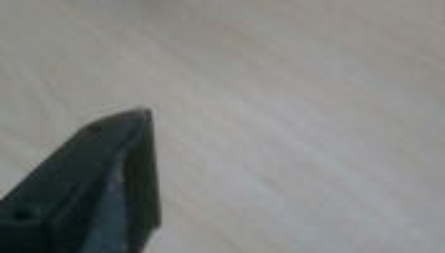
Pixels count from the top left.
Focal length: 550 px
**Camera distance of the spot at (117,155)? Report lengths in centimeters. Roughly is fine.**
About 9 centimeters from the camera.

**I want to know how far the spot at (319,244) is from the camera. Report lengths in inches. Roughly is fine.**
Depth: 6 inches.

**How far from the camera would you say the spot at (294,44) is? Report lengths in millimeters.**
It's about 194 millimeters away.

